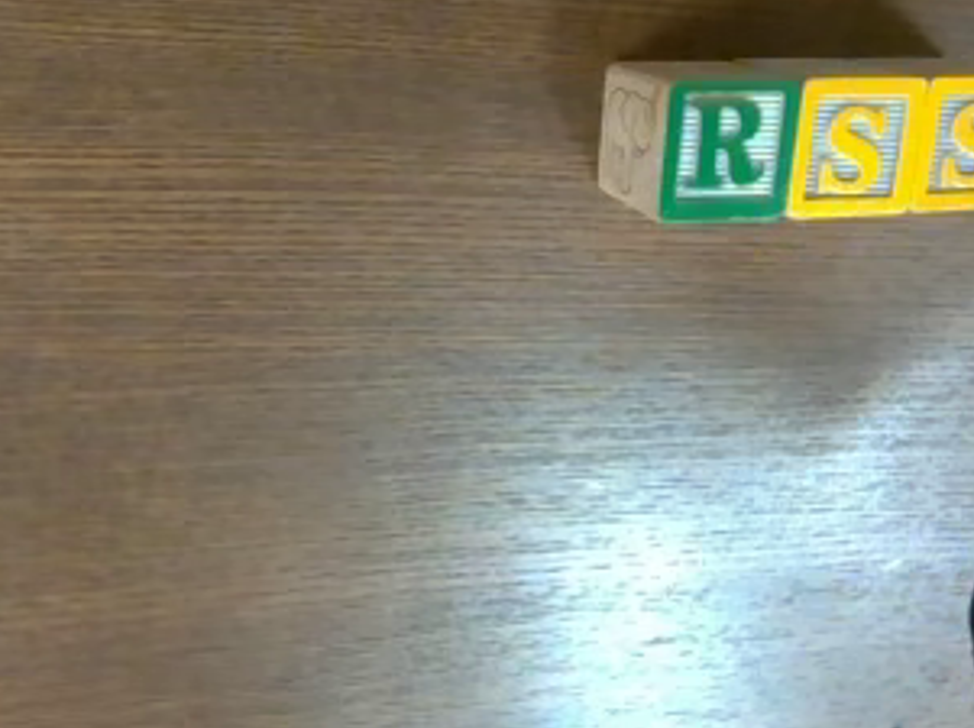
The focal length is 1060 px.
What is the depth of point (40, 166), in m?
0.219
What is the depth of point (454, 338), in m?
0.251
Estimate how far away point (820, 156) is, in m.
0.223
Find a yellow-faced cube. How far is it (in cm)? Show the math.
Position in the image: (862, 111)
Edge pixels: (851, 214), (864, 78)
Span in pixels = √((864 − 851)² + (214 − 78)²) = 137 px
Real span ≈ 2.9 cm
Distance = focal length × real span / span in pixels = 1060 × 2.9 / 137 = 22.4 cm
